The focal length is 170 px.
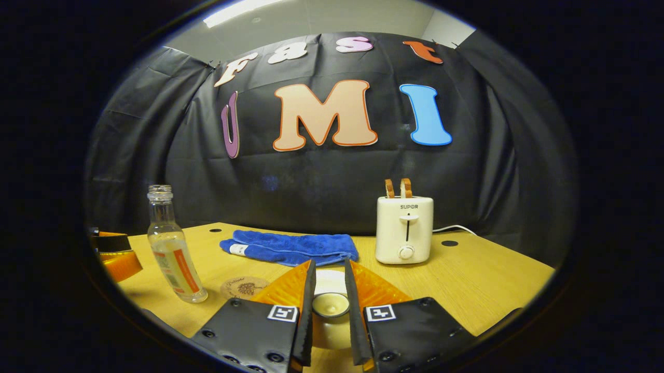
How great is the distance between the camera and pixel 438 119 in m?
0.462

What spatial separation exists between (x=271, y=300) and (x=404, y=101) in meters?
0.684

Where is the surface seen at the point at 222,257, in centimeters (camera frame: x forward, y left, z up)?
(32.9, 28.2, -19.5)

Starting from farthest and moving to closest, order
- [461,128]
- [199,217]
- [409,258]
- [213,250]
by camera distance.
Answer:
1. [199,217]
2. [461,128]
3. [213,250]
4. [409,258]

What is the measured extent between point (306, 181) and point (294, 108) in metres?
0.314

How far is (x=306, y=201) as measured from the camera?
589 mm

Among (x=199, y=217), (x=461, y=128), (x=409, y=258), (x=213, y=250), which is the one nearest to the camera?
(x=409, y=258)

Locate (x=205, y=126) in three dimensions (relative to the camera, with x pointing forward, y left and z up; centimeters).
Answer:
(63.4, 68.2, 39.3)

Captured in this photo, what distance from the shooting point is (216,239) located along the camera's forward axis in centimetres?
45.9

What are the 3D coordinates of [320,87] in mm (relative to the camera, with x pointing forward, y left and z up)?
(526, 43, 454)

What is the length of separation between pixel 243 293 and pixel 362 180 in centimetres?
48.5

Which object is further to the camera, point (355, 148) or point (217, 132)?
point (217, 132)

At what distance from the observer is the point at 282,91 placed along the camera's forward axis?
0.532 metres

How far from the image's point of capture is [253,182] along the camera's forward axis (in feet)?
2.005

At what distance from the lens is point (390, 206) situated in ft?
1.049

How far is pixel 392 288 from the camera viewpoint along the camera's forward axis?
8.5cm

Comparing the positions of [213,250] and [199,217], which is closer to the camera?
[213,250]

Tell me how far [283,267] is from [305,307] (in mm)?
296

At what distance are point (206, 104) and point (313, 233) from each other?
3.263 feet

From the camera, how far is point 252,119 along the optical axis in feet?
1.898

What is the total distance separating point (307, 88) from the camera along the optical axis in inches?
20.51

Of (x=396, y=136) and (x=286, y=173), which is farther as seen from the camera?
(x=286, y=173)

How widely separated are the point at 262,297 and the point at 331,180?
0.499 metres
